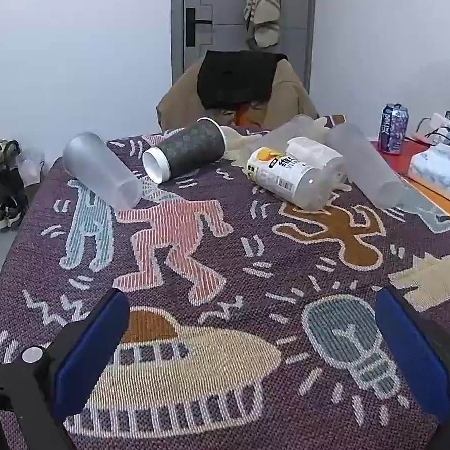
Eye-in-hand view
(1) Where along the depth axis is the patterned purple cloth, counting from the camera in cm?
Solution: 17.4 cm
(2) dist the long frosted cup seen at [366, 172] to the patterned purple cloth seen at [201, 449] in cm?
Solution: 44.7 cm
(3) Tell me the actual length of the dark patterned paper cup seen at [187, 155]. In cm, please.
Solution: 15.3 cm
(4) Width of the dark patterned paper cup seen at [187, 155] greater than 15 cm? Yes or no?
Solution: no
